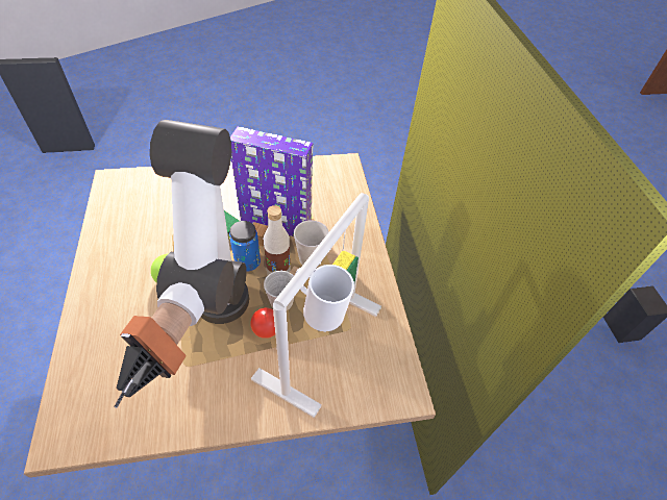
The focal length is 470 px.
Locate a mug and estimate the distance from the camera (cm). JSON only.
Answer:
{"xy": [330, 290], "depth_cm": 89.0}

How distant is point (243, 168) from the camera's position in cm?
113.6

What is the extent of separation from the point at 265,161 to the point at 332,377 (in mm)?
518

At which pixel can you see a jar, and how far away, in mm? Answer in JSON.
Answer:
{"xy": [245, 244], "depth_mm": 1114}

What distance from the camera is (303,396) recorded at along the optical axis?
0.99m

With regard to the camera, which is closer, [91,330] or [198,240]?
[198,240]

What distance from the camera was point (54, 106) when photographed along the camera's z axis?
8.076 feet

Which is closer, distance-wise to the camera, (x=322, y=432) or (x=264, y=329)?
(x=322, y=432)

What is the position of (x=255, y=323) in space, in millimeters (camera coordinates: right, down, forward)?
(-173, 164, 1043)

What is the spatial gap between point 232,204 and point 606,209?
96.4cm

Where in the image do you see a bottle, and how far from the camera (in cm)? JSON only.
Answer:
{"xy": [276, 243], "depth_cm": 106.9}

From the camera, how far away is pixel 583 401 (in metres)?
1.89

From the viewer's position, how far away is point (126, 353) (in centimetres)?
72.5

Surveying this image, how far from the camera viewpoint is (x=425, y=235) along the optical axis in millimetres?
1434

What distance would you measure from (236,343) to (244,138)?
18.64 inches

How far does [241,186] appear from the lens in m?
1.19

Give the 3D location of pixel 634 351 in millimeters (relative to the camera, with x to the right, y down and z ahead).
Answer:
(1310, 443, 2041)

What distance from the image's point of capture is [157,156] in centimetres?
77.1

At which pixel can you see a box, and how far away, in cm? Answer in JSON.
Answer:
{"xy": [272, 176], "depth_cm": 113.0}

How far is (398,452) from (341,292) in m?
1.10

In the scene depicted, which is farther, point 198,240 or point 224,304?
point 224,304
